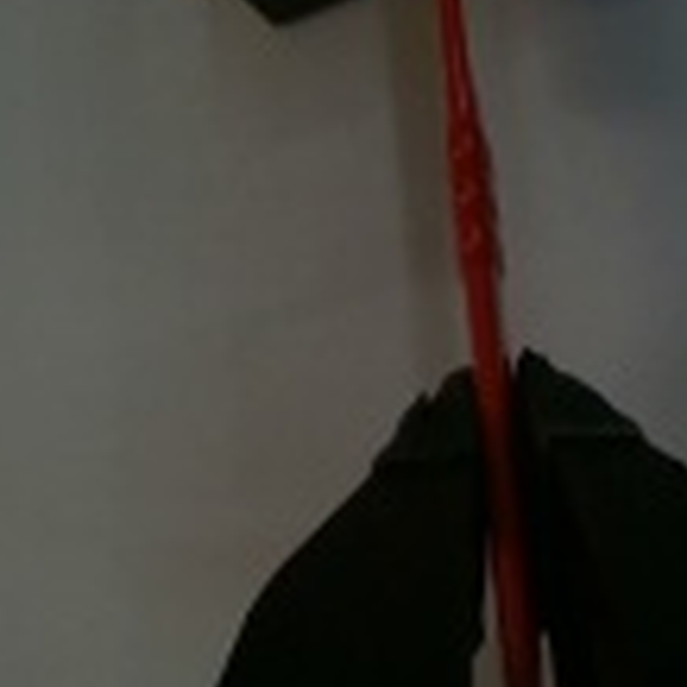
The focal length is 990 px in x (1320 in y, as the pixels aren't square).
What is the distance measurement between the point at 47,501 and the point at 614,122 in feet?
0.438

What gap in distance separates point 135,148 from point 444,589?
14.9 cm

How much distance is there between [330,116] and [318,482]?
5.5 cm

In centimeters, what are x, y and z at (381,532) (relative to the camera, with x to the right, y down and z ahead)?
(0.4, 1.3, 9.4)

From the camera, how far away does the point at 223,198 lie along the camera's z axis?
20.8 cm

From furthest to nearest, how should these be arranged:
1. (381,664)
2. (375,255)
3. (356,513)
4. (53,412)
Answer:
(53,412)
(375,255)
(356,513)
(381,664)

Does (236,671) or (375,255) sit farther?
(375,255)

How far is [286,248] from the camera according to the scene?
202 mm

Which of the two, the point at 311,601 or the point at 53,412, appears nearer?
the point at 311,601

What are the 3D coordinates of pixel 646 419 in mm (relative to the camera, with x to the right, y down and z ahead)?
(55, 10, 175)

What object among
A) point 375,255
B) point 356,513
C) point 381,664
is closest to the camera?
point 381,664

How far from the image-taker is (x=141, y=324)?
0.701ft

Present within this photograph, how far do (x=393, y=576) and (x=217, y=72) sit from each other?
0.139 meters

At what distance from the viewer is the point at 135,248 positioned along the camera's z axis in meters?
0.215

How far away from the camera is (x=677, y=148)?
175 millimetres

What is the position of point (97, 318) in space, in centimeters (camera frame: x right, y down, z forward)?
(-5.2, -0.4, 21.8)

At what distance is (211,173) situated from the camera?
0.209 metres

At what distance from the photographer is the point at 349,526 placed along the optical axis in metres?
0.096

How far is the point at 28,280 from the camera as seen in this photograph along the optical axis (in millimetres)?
225

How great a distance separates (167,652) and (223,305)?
0.180 feet

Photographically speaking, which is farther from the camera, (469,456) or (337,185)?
(337,185)

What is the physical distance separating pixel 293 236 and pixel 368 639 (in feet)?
0.420

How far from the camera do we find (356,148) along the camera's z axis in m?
0.197
